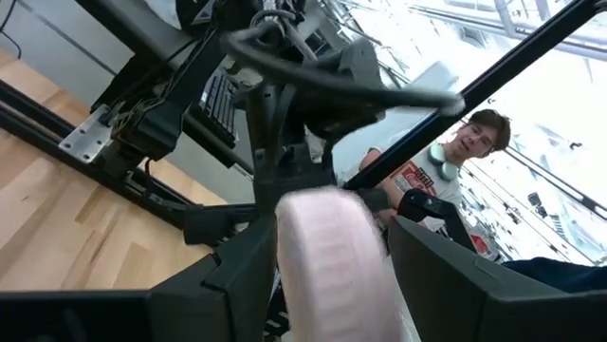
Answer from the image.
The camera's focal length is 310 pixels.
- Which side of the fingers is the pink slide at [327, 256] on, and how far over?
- Left by 4 mm.
